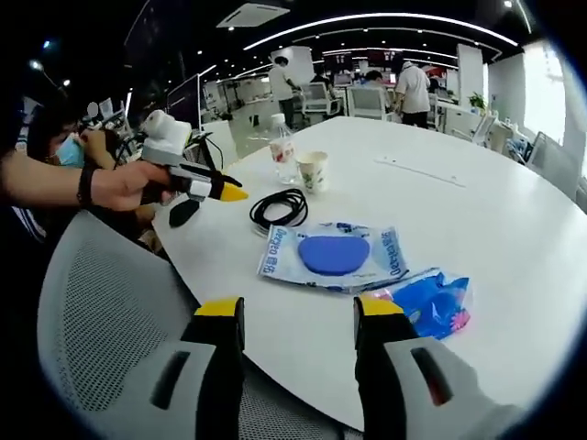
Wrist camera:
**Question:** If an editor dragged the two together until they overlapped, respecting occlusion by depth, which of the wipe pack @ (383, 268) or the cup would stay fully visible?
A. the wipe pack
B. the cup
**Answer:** A.

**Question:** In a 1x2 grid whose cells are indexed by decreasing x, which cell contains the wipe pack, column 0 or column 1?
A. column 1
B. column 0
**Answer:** B.

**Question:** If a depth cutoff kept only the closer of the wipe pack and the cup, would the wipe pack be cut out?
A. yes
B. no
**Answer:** B.

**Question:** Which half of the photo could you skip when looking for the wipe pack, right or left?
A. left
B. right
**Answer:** A.

